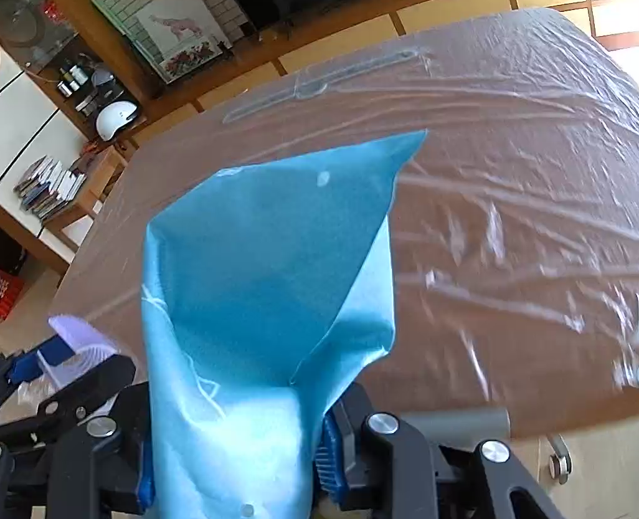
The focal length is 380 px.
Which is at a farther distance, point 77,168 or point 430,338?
point 77,168

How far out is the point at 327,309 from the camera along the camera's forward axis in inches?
3.48

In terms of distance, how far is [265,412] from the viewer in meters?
0.086

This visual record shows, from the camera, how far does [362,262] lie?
0.085 m

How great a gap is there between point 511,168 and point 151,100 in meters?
2.000

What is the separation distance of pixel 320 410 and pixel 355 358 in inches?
0.60

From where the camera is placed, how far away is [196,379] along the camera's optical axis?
0.085 metres

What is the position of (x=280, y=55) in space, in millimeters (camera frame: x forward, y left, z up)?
(1395, 127, 825)

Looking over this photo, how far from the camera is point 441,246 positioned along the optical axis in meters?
0.208

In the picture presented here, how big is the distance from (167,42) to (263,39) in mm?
562

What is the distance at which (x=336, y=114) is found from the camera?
33.6 cm

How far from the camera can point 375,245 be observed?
0.087m

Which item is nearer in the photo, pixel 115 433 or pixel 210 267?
pixel 115 433

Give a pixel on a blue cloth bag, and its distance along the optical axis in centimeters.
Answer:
(261, 317), 9.0 centimeters

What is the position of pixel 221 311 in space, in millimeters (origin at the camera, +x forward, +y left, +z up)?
(90, 24, -13)

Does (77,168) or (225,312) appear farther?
(77,168)

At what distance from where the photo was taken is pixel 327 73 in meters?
0.400
